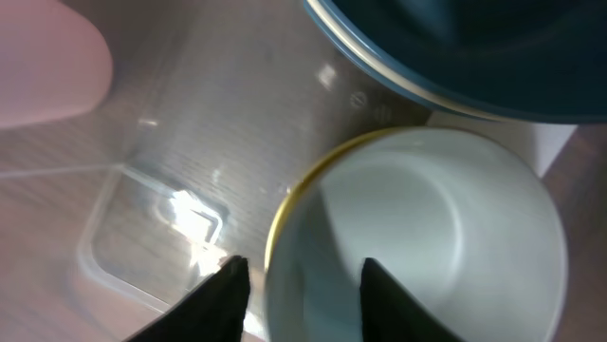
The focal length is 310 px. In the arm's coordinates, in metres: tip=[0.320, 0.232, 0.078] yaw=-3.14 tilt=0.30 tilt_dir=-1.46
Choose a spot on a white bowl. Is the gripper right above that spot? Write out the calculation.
White bowl: at (424, 200)
Spot straight below the gripper: (306, 208)
Gap right in the picture: about 0.055 m
Gap up in the picture: about 0.014 m
Picture right, in the arm's axes = (cos(yaw), sin(yaw)) = (cos(-3.14), sin(-3.14)) = (-1.000, -0.002)
Picture up, in the arm's axes = (-sin(yaw), cos(yaw)) = (0.002, -1.000)
Move = gap right * picture right + gap up * picture up = 0.055 * (-1.000, -0.002) + 0.014 * (0.002, -1.000) = (-0.055, -0.014) m
Target = tip + move = (0.320, 0.232) + (-0.055, -0.014) = (0.265, 0.218) m
Length of the move = sqrt((-0.055)^2 + (-0.014)^2) = 0.057 m
Lined up (within 0.02 m)? 0.057 >= 0.02, so no
